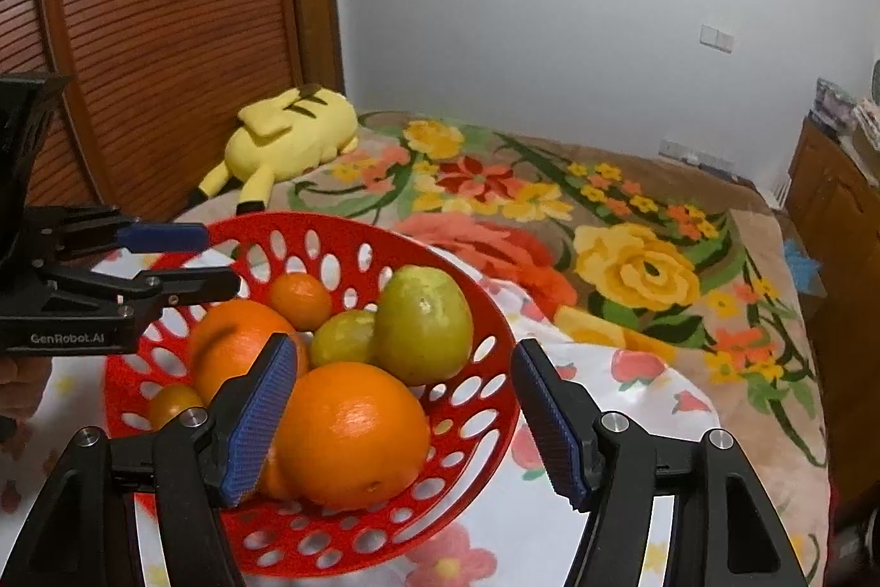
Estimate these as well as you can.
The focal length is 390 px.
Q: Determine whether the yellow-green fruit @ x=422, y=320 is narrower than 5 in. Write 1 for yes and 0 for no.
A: 1
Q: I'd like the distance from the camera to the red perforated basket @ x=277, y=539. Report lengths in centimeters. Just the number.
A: 14.1
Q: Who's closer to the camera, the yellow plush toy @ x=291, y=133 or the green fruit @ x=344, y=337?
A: green fruit
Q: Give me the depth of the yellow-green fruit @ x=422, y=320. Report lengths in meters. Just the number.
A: 0.199
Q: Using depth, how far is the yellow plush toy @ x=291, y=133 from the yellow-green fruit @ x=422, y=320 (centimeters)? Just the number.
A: 84.5
